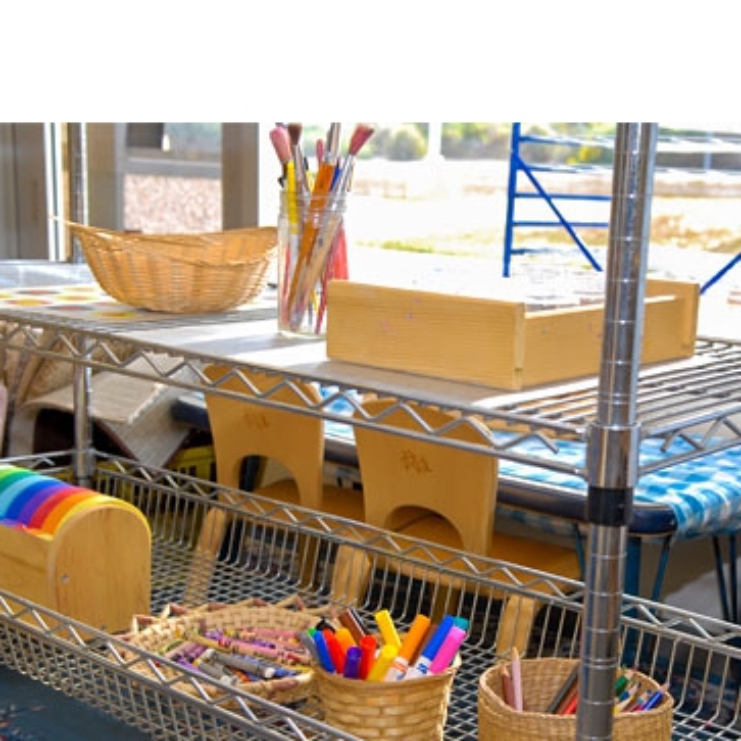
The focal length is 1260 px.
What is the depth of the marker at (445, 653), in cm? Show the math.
Opposite edges: (461, 628), (435, 674)
Real span across the line of sight: about 6.1 cm
Span in the image = sqrt((461 - 435)^2 + (674 - 628)^2) = 53 px
Distance from the camera = focal length * real span / span in the image = 1260 * 6.1 / 53 = 145.0 cm
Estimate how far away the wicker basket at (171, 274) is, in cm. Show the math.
Opposite edges: (71, 235), (277, 240)
Real span across the line of sight: about 26.7 cm
Span in the image = sqrt((277 - 71)^2 + (240 - 235)^2) = 206 px
Distance from the camera = focal length * real span / span in the image = 1260 * 26.7 / 206 = 163.3 cm
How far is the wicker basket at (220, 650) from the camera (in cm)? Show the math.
Opposite edges: (121, 639), (308, 652)
Real span across the line of sight: about 25.7 cm
Span in the image = sqrt((308 - 121)^2 + (652 - 639)^2) = 187 px
Distance from the camera = focal length * real span / span in the image = 1260 * 25.7 / 187 = 173.2 cm
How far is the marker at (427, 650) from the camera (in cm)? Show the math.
Opposite edges: (451, 615), (413, 677)
Real span across the line of sight: about 8.4 cm
Span in the image = sqrt((451 - 413)^2 + (677 - 615)^2) = 73 px
Distance from the camera = focal length * real span / span in the image = 1260 * 8.4 / 73 = 145.0 cm
